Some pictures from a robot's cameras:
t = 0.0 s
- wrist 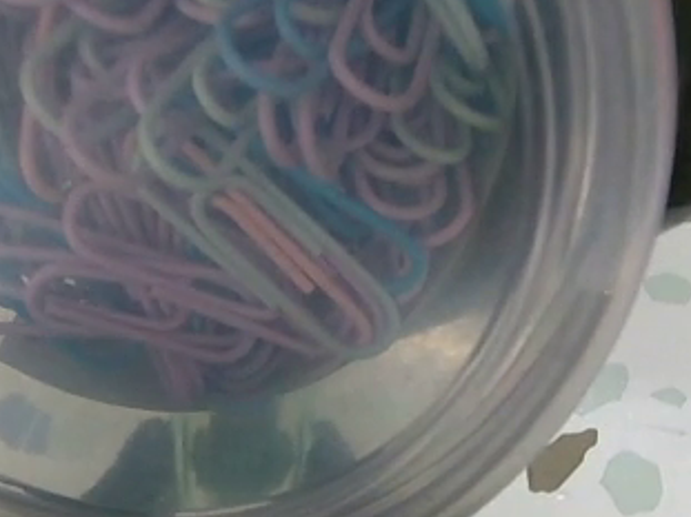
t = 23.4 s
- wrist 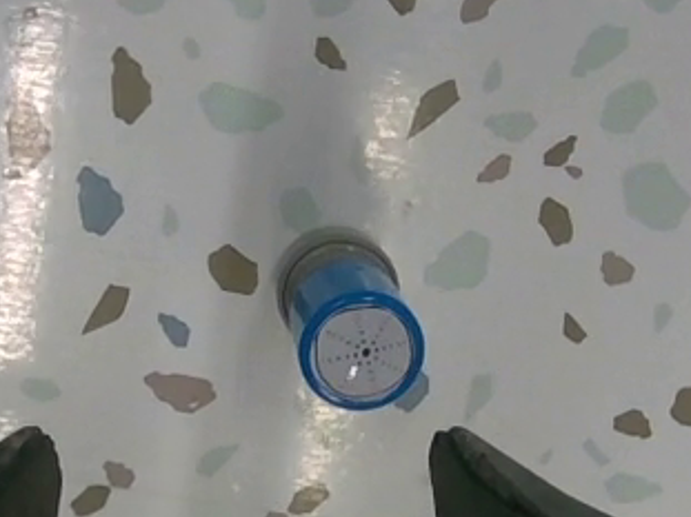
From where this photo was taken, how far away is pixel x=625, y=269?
25.8 centimeters
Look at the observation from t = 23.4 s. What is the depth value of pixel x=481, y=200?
25.0 centimeters
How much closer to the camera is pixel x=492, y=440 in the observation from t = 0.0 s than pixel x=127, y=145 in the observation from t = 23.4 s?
16.9 centimeters
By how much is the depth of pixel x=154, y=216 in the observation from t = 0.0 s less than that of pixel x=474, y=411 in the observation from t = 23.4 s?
20.2 centimeters
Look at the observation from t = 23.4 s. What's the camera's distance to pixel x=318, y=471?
26.2 centimeters
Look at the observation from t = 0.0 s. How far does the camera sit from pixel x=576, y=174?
6.4 centimeters
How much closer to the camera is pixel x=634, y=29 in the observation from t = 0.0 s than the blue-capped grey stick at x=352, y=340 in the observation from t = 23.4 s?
12.7 centimeters
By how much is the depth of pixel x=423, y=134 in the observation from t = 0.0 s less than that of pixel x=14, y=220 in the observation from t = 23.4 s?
17.4 centimeters
